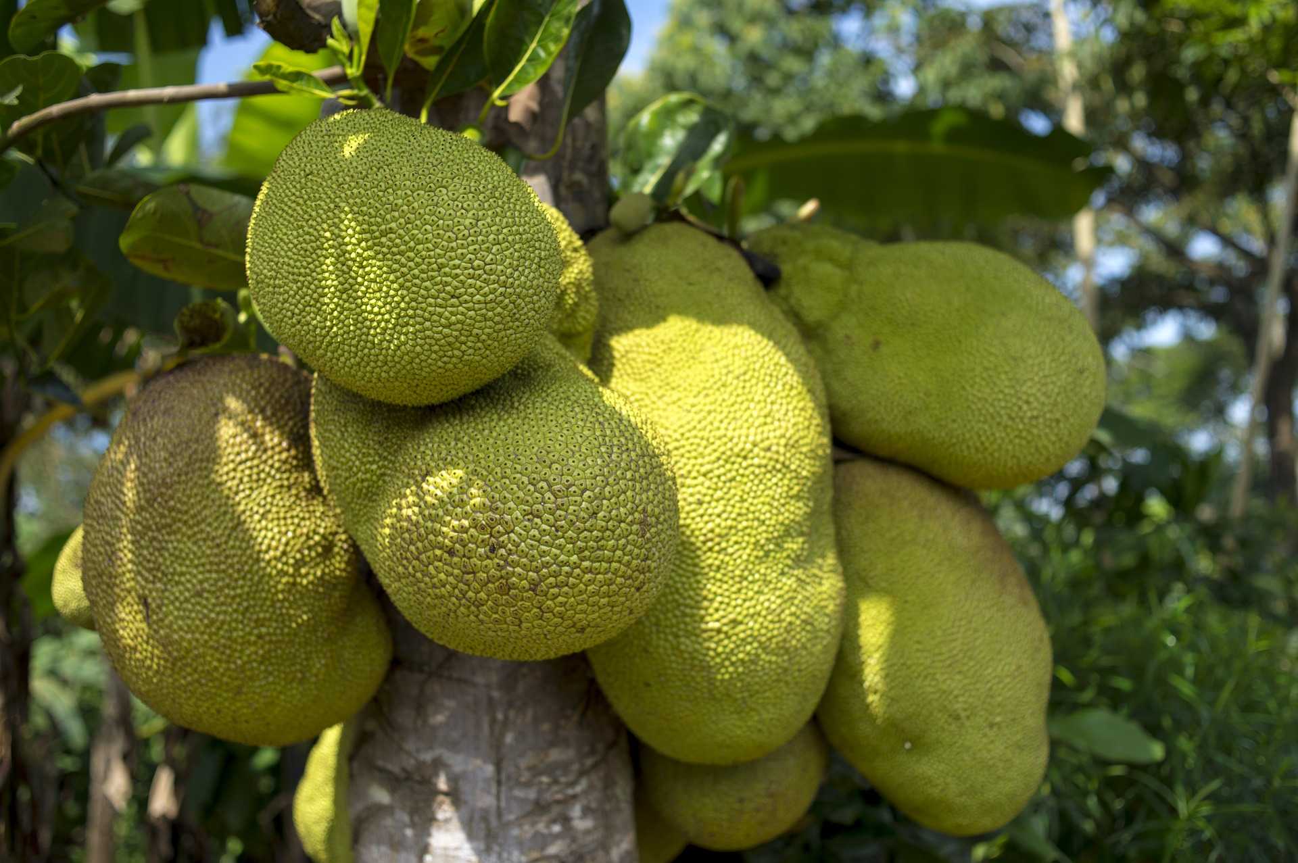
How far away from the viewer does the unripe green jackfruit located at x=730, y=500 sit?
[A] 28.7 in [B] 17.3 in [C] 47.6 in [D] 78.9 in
C

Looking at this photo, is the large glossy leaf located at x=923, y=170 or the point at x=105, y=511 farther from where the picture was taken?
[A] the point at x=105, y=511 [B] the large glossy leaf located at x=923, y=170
B

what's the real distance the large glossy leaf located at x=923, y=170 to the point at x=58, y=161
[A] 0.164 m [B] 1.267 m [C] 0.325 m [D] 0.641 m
B

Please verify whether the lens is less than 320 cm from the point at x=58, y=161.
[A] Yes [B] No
A

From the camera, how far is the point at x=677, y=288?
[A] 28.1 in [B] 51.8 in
B

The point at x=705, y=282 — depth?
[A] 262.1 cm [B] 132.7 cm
B

